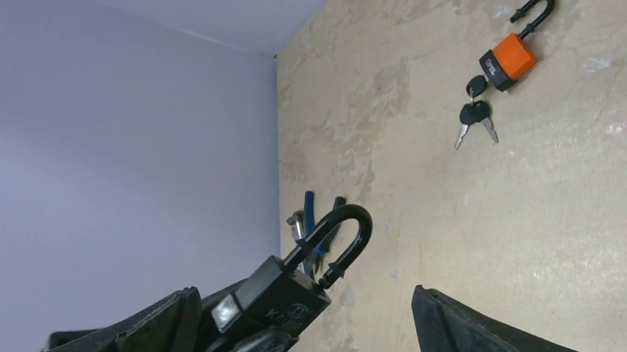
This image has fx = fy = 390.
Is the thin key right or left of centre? Right
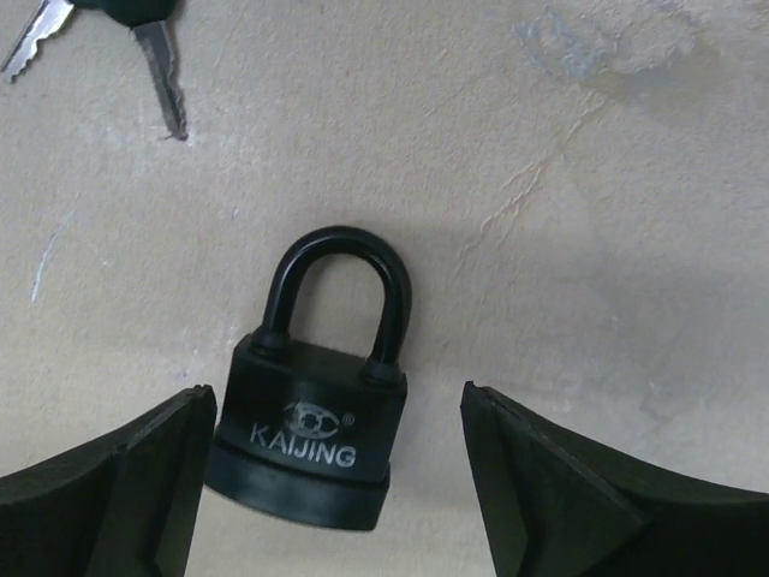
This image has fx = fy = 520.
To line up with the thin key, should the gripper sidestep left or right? Left
